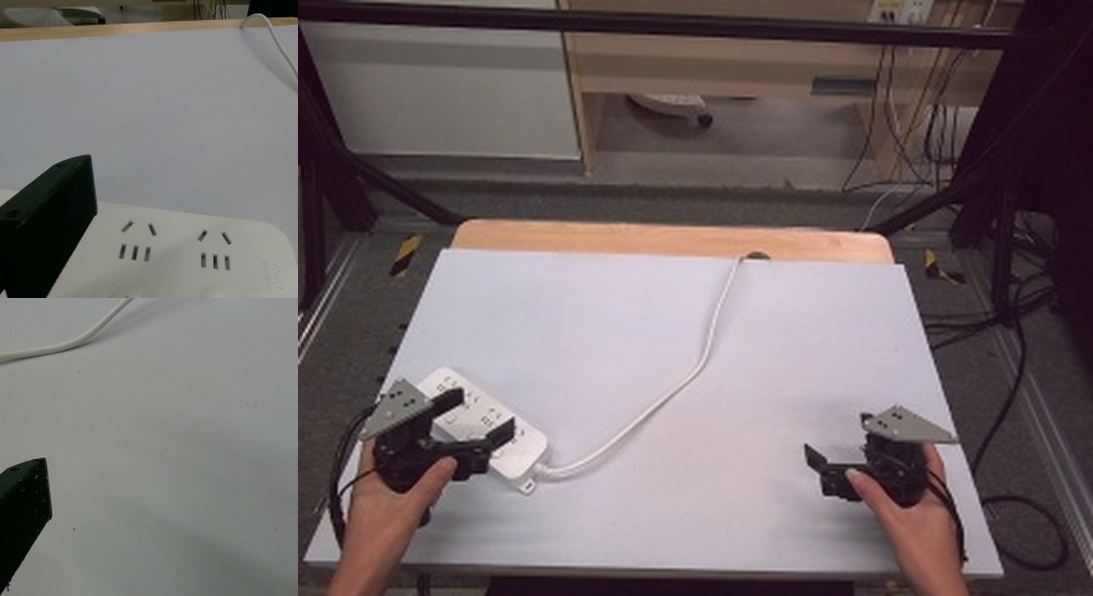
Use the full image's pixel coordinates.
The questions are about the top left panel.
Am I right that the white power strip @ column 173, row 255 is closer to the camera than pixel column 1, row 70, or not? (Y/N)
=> Y
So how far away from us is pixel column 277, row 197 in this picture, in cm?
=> roughly 20.7cm
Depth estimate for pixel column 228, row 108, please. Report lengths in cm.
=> roughly 29.5cm
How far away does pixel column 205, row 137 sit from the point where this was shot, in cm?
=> roughly 25.7cm
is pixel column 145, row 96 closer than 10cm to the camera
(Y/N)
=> N
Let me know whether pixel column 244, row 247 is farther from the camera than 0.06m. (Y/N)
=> Y
